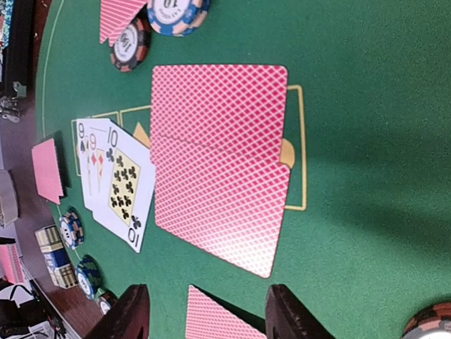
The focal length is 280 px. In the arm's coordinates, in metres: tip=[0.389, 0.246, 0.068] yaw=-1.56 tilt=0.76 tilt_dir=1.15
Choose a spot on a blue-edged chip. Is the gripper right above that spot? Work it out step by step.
Blue-edged chip: pixel (176, 6)
Going straight down, the gripper lands at: (274, 249)
Offset right in the image ≈ -0.048 m
Offset up in the image ≈ 0.125 m
Image right, in the arm's axes = (cos(yaw), sin(yaw)) = (cos(-1.56), sin(-1.56)) = (0.011, -1.000)
Image up, in the arm's axes = (-sin(yaw), cos(yaw)) = (1.000, 0.011)
Move = offset right × image right + offset up × image up = -0.048 × (0.011, -1.000) + 0.125 × (1.000, 0.011) = (0.124, 0.049) m
New position = tip + move = (0.389, 0.246) + (0.124, 0.049) = (0.513, 0.295) m
Distance to move = √(0.124² + 0.049²) = 0.133 m
Lined up (within 0.02 m)? 0.133 ≥ 0.02, so no
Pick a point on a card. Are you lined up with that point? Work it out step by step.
Card: pixel (219, 200)
Going straight down, the gripper lands at: (274, 249)
Offset right in the image ≈ -0.034 m
Offset up in the image ≈ 0.021 m
Image right, in the arm's axes = (cos(yaw), sin(yaw)) = (cos(-1.56), sin(-1.56)) = (0.011, -1.000)
Image up, in the arm's axes = (-sin(yaw), cos(yaw)) = (1.000, 0.011)
Move = offset right × image right + offset up × image up = -0.034 × (0.011, -1.000) + 0.021 × (1.000, 0.011) = (0.021, 0.034) m
New position = tip + move = (0.389, 0.246) + (0.021, 0.034) = (0.410, 0.280) m
Distance to move = √(0.021² + 0.034²) = 0.040 m
Lined up (within 0.02 m)? 0.040 ≥ 0.02, so no
